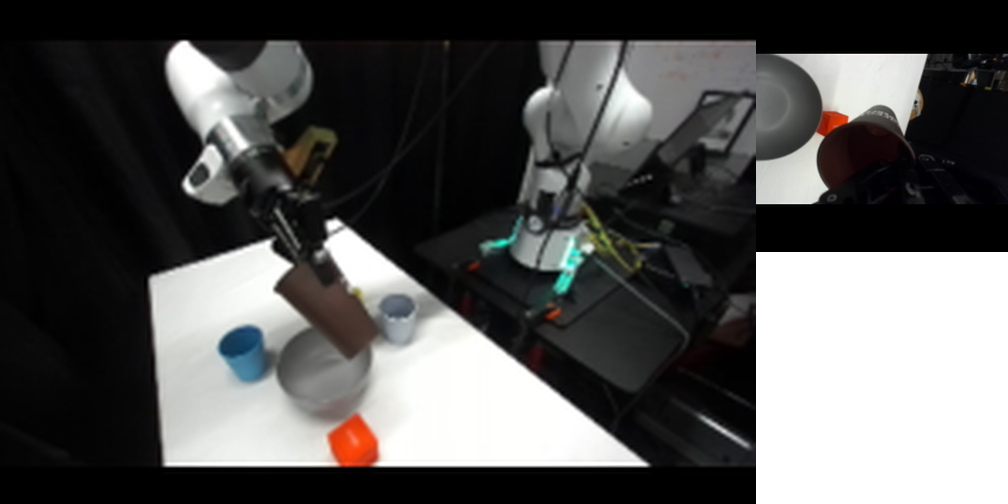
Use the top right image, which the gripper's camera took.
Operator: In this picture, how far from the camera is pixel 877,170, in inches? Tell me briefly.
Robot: The z-distance from the camera to pixel 877,170 is 4.1 in.
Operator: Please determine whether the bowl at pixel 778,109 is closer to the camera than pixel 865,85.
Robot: yes
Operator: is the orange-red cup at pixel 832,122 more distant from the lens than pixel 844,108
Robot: no
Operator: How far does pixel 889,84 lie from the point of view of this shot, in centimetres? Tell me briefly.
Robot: Pixel 889,84 sits 54.7 cm from the camera.
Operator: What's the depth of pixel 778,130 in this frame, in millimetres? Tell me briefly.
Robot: In camera coordinates, pixel 778,130 has a depth of 293 mm.
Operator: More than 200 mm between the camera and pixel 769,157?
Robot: yes
